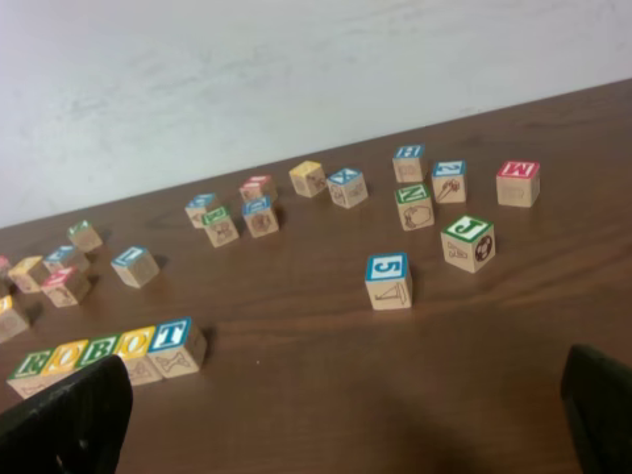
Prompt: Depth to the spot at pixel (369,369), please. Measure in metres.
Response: Around 0.288 m.

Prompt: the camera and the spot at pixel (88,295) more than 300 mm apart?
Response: Yes.

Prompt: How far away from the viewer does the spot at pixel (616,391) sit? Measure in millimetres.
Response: Around 76 mm.

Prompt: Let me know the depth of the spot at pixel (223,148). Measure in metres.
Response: Around 0.627 m.

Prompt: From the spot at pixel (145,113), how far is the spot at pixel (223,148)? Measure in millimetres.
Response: Around 114 mm.

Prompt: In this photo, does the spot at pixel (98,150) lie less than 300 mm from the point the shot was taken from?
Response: No.

